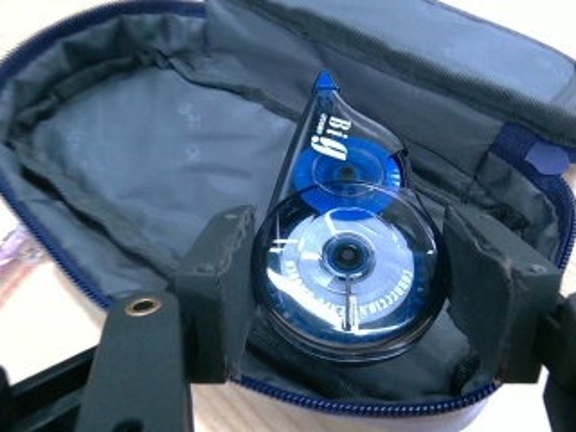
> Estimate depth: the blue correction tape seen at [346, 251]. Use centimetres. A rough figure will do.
9 cm
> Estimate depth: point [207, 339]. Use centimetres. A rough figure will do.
7 cm
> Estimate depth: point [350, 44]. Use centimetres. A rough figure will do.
15 cm
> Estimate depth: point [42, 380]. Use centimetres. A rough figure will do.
6 cm
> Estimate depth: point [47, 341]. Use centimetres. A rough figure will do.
16 cm
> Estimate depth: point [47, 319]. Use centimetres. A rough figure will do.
16 cm
